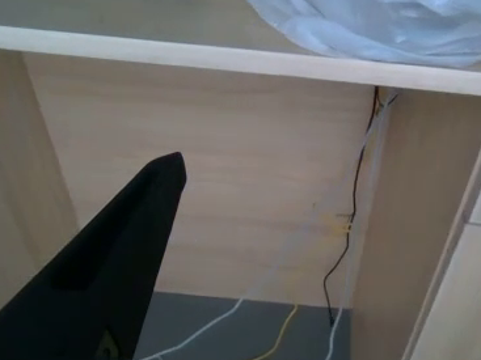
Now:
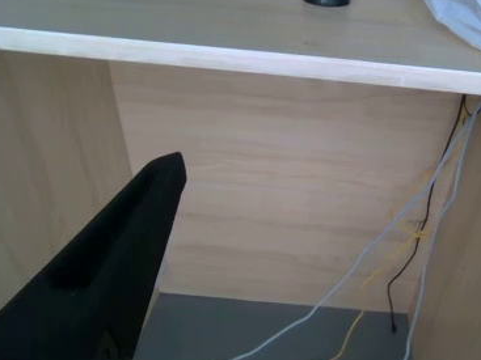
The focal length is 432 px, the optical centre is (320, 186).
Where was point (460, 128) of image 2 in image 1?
[375, 120]
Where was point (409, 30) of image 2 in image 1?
[225, 11]
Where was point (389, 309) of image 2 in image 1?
[326, 304]
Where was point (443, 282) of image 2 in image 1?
[366, 276]
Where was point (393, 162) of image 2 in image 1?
[315, 155]
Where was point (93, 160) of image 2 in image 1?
[6, 148]
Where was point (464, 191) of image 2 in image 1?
[380, 184]
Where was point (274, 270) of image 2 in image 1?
[212, 263]
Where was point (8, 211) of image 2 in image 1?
out of view
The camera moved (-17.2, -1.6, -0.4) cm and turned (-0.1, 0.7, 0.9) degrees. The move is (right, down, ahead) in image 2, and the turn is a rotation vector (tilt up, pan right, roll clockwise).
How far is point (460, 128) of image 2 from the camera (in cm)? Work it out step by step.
In image 1: (375, 120)
Lens distortion: small
Without the rotation = (375, 120) rotated by (0.1, -0.7, -0.9) degrees = (369, 119)
Parallax in x = 369 − 460 = -91 px
Pixels from centre = 369 − 320 = 49 px
Depth = (focal length × move right − pixels from centre × move ahead) / parallax = (432 × (-17.2) − 49 × (-0.4)) / (-91) = (-7430.4 − (-19.6)) / (-91) = -7410.8 / (-91) = 81.4 cm
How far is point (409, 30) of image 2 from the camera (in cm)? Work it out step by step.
In image 1: (225, 11)
Lens distortion: small
Without the rotation = (225, 11) rotated by (0.1, -0.7, -0.9) degrees = (217, 11)
Parallax in x = 217 − 409 = -192 px
Pixels from centre = 217 − 320 = -103 px
Depth = (focal length × move right − pixels from centre × move ahead) / parallax = (432 × (-17.2) − (-103) × (-0.4)) / (-192) = (-7430.4 − 41.2) / (-192) = -7471.6 / (-192) = 38.9 cm
